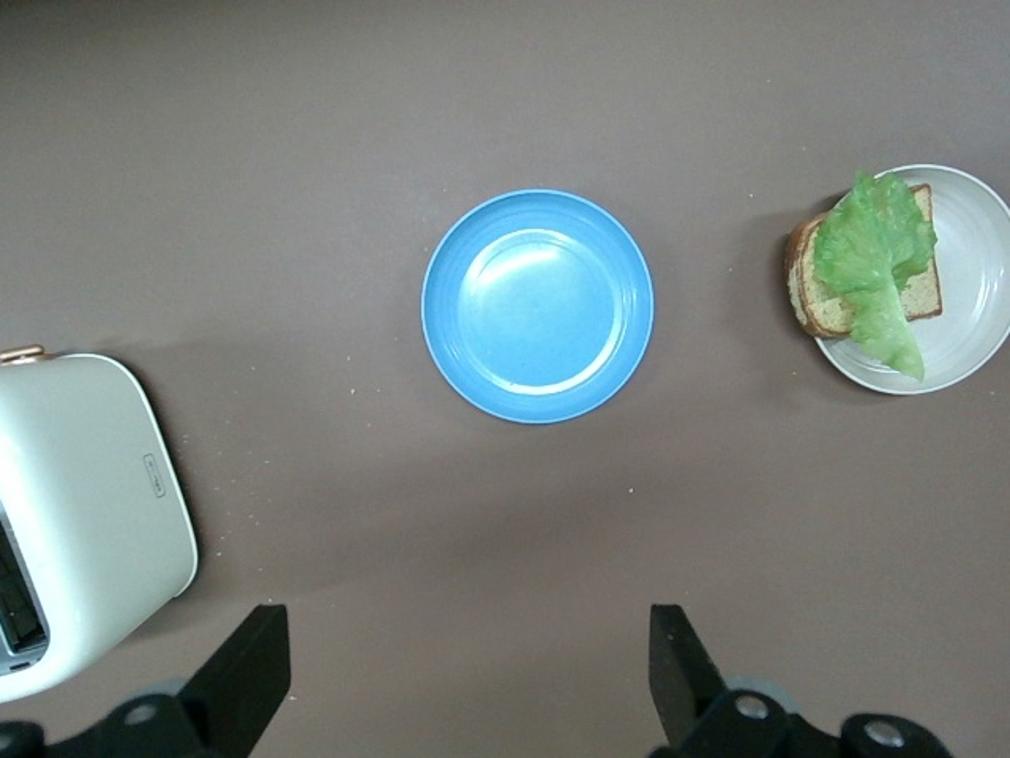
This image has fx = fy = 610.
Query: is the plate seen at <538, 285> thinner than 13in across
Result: yes
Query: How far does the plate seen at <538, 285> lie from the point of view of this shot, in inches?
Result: about 21.0in
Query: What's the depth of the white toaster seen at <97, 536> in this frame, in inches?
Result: about 16.8in
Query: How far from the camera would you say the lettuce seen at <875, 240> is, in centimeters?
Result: about 48.2cm
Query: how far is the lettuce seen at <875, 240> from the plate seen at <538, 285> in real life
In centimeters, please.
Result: about 27.1cm
